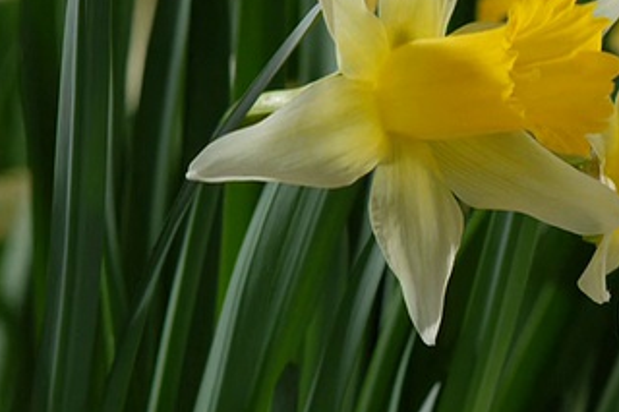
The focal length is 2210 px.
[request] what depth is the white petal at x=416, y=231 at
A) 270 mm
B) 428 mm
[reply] A)
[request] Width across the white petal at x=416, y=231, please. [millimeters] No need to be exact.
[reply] 11 mm
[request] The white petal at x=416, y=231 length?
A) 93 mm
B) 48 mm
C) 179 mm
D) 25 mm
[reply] D)
